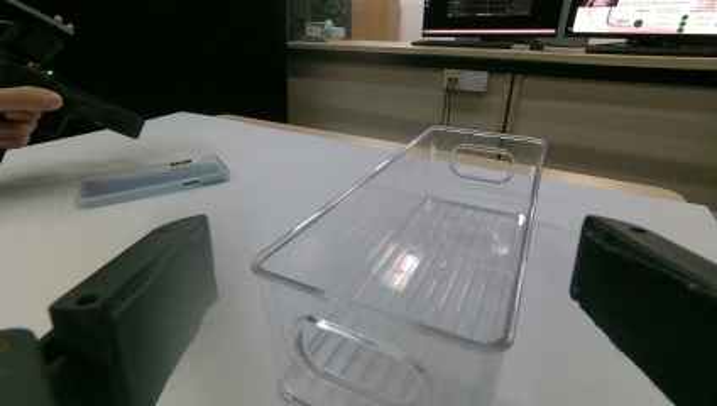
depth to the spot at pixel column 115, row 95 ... 94 centimetres
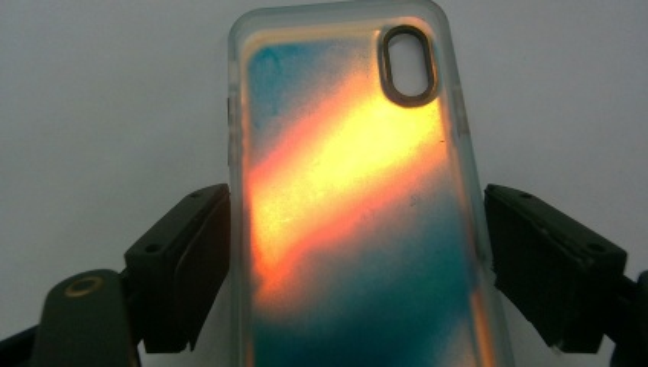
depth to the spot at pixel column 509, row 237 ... 8 centimetres
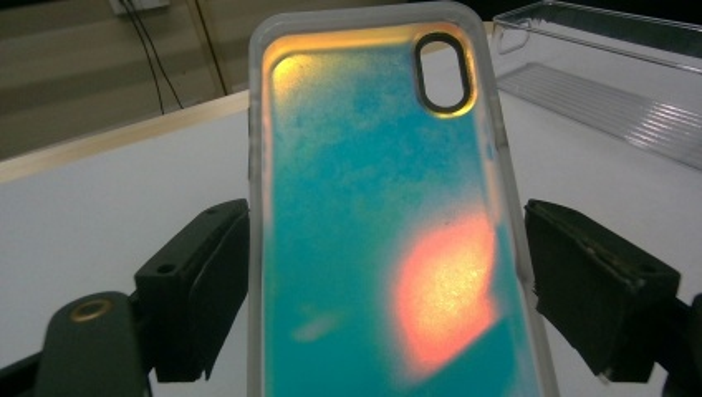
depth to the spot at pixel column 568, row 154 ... 31 centimetres
